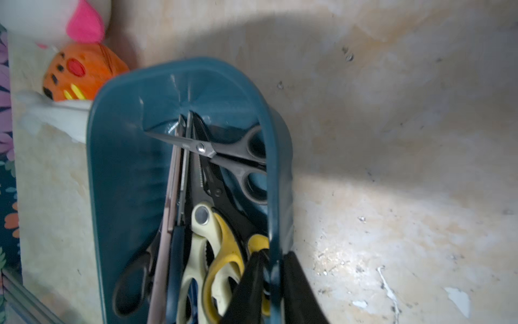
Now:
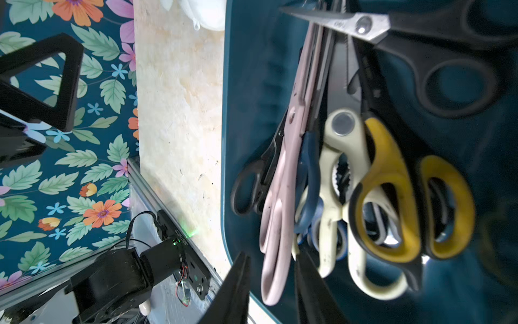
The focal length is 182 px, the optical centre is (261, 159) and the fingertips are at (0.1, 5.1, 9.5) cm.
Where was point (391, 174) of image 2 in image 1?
[230, 255]
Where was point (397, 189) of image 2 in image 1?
[238, 265]
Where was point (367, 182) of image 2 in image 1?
[213, 266]
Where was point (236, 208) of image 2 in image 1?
[119, 310]
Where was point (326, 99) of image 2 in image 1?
[189, 196]
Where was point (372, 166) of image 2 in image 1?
[218, 250]
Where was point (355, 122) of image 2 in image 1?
[209, 213]
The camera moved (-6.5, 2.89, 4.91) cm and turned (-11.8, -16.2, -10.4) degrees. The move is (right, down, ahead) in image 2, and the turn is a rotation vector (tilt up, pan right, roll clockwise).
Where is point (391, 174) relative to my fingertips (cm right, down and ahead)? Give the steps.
Match in image 1: (230, 255)
Lens distortion: small
Without the rotation = (230, 255) rotated by (11.8, 16.2, 10.4) degrees = (270, 208)
Shift in x = 270 − 391 = -121 px
Pixels from centre = 270 − 261 = 9 px
Depth = (focal length × move right − pixels from centre × move ahead) / shift = (182 × (-6.5) − 9 × 4.91) / (-121) = (-1183 − 44.19) / (-121) = -1227.19 / (-121) = 10.1 cm
Right of the camera = (x − centre x) × depth / focal length = (391 − 261) × 10.1 / 182 = 7.2 cm
Down from the camera = (y − centre y) × depth / focal length = (174 − 159) × 10.1 / 182 = 0.8 cm
From the fingertips = (right, down, depth) − fingertips = (7.2, 0.8, 10.1) − (0.1, 5.1, 9.5) = (7.1, -4.3, 0.6) cm
Between the fingers? no
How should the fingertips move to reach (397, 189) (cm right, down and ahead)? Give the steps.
Match in image 1: (238, 265)
Lens distortion: small
Without the rotation = (238, 265) rotated by (11.8, 16.2, 10.4) degrees = (276, 218)
Shift in x = 276 − 397 = -121 px
Pixels from centre = 276 − 261 = 15 px
Depth = (focal length × move right − pixels from centre × move ahead) / shift = (182 × (-6.5) − 15 × 4.91) / (-121) = (-1183 − 73.65) / (-121) = -1256.65 / (-121) = 10.4 cm
Right of the camera = (x − centre x) × depth / focal length = (397 − 261) × 10.4 / 182 = 7.8 cm
Down from the camera = (y − centre y) × depth / focal length = (189 − 159) × 10.4 / 182 = 1.7 cm
From the fingertips = (right, down, depth) − fingertips = (7.8, 1.7, 10.4) − (0.1, 5.1, 9.5) = (7.7, -3.4, 0.9) cm
Between the fingers? no
